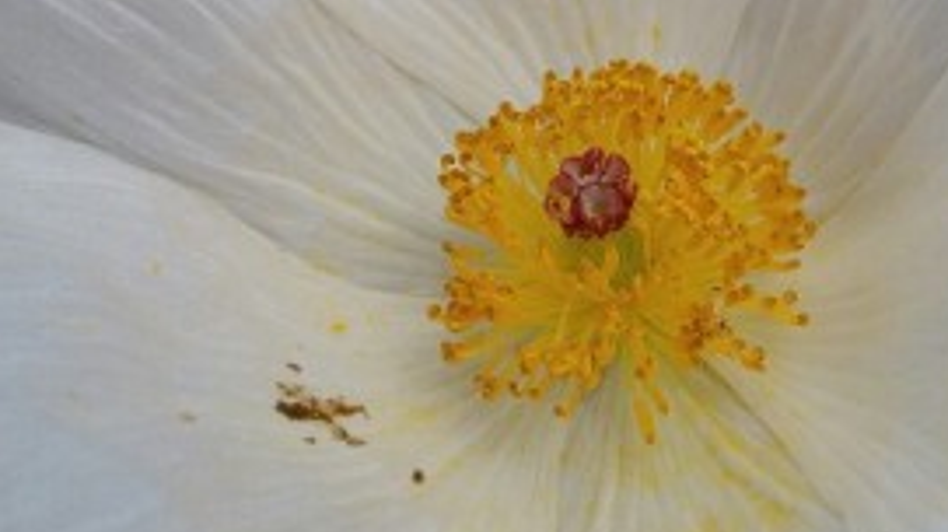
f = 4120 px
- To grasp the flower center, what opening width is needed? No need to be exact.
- Probably around 27mm.
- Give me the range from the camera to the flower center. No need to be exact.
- Its depth is about 312mm.
